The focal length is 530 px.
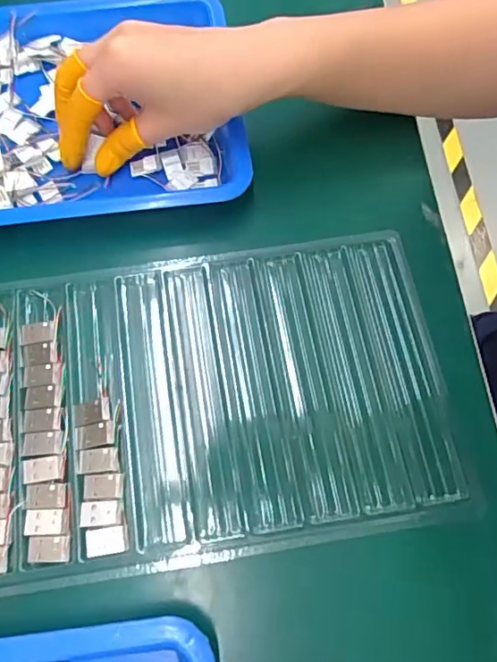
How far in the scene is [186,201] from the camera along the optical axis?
0.307 metres

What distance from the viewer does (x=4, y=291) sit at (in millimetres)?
299

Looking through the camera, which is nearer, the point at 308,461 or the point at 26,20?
the point at 308,461

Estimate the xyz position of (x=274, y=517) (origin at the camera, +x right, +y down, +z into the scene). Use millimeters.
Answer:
(13, 93, 275)

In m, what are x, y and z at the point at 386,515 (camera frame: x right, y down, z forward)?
(0.069, 0.092, 0.277)

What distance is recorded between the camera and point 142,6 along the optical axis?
34.8cm

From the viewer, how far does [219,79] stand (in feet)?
0.896

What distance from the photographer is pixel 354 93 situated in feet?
1.026

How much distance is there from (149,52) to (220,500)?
9.33 inches

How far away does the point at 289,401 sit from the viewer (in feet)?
0.990

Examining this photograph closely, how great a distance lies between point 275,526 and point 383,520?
5.4cm

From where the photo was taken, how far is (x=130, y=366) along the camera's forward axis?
11.65 inches

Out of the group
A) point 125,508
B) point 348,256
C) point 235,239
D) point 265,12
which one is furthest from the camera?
point 265,12

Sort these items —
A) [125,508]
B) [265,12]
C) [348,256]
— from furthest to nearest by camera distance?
[265,12] → [348,256] → [125,508]

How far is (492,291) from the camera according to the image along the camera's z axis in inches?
46.10

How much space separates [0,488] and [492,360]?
0.372 m

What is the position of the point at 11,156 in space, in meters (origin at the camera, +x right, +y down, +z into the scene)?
(-0.153, -0.112, 0.324)

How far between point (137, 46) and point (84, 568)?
0.871 feet

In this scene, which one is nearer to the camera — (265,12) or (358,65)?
(358,65)

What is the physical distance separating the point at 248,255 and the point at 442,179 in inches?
40.18

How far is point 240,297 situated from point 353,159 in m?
0.138

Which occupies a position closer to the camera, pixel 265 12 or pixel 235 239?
pixel 235 239

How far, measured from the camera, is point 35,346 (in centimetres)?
28.9
